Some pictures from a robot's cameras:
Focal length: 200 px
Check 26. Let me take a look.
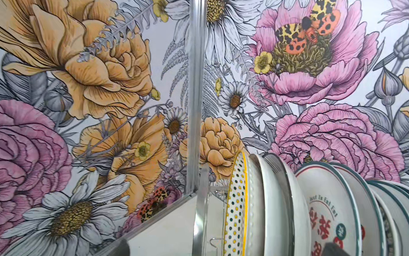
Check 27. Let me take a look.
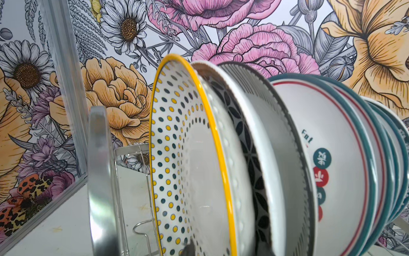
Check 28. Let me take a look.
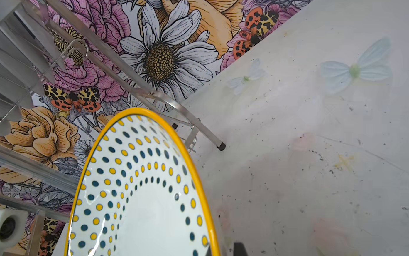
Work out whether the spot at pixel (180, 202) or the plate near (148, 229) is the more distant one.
the plate near (148, 229)
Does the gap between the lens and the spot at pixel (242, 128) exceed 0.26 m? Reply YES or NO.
YES
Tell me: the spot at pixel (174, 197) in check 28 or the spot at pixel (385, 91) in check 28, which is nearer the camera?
Going with the spot at pixel (174, 197) in check 28.
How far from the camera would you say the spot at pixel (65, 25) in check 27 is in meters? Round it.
Looks like 0.54 m.
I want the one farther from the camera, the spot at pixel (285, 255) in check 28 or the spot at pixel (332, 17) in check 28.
I think the spot at pixel (332, 17) in check 28.
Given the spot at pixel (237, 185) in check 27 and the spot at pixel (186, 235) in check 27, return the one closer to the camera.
The spot at pixel (237, 185) in check 27.
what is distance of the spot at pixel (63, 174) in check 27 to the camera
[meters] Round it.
0.66 m, roughly.
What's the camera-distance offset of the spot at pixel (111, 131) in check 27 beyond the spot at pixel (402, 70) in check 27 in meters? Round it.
0.30 m.
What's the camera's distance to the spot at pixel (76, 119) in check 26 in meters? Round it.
Somewhere near 0.54 m.
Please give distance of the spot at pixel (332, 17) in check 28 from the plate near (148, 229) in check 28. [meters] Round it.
I'd say 0.50 m.
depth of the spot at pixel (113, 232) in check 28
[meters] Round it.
Close to 0.19 m.
